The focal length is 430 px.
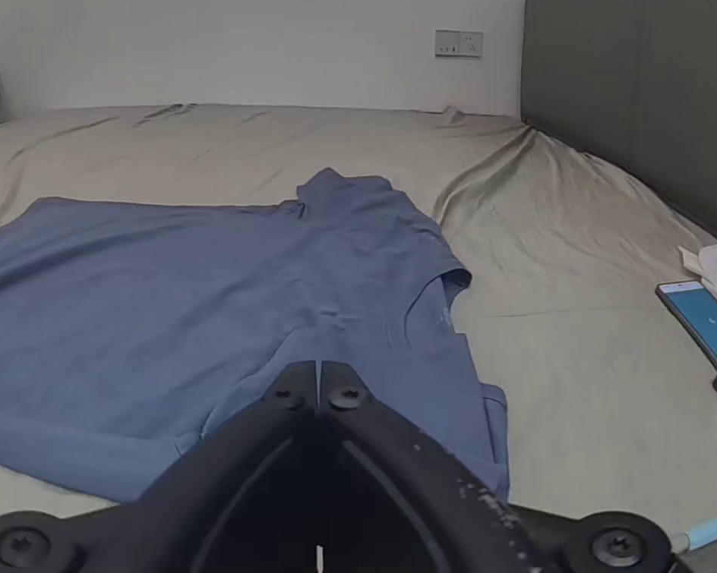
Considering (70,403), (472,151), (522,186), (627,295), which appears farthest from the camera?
(472,151)

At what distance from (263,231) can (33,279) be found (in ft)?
1.044

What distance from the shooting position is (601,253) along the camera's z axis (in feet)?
1.808

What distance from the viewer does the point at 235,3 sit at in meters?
1.236

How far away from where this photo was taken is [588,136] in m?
0.975

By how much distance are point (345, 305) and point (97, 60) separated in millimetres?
1596

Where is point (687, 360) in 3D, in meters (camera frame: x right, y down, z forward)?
(0.336, 0.098, 0.366)

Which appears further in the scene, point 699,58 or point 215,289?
point 699,58

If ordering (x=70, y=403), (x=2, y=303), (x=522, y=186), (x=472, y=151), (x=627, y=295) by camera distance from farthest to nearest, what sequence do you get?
(x=472, y=151) > (x=522, y=186) > (x=627, y=295) > (x=2, y=303) > (x=70, y=403)

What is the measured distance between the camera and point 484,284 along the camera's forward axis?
0.499 metres

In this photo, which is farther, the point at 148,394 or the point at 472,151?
the point at 472,151

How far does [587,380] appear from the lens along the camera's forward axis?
1.189 feet

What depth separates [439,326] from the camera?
414 mm

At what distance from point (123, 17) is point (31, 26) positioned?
0.488 meters

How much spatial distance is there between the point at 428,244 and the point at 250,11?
4.055ft

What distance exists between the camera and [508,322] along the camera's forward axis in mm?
438

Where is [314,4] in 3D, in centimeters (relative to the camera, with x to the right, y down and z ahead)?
(-14.2, -96.1, 125.0)

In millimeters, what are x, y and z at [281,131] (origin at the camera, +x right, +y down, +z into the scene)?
(-210, -418, 1106)

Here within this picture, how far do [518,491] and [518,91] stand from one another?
4.969ft

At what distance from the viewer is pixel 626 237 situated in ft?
1.952

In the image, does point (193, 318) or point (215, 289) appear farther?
point (215, 289)

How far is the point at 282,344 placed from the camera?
0.390 metres

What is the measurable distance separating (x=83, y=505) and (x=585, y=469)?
13.78 inches
